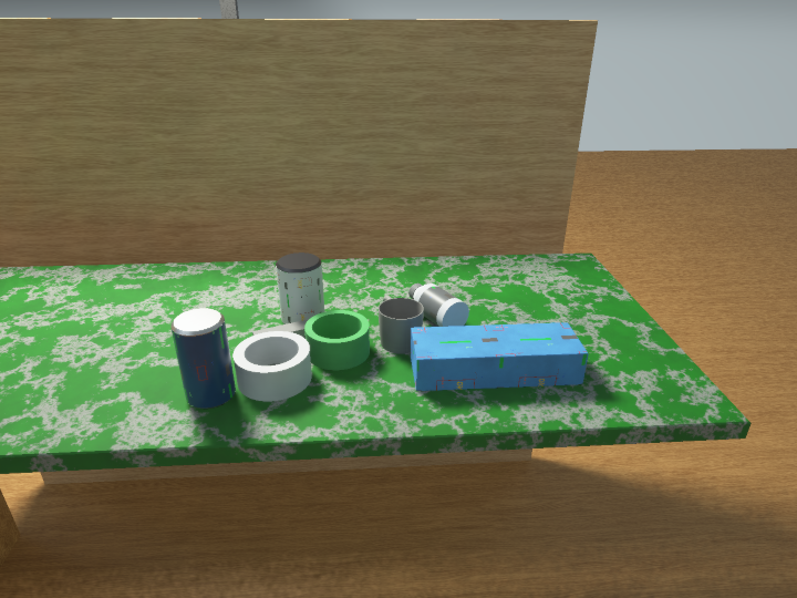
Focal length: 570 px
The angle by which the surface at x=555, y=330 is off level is 0 deg.
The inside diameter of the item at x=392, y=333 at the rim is 0.07 meters.
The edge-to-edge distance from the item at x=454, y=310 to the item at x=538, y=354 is 0.06 meters.
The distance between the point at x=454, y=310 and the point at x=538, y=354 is 0.18 meters.
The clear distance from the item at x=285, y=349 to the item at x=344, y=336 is 0.01 meters.
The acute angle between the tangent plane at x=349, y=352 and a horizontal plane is 90 deg.
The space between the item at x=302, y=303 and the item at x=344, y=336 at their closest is 0.04 meters.
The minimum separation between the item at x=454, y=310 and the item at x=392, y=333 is 0.03 meters.
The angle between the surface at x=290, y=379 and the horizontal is 90 deg.
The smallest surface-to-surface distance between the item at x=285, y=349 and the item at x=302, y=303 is 0.08 meters.
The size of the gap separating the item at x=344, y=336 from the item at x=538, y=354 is 0.06 meters.
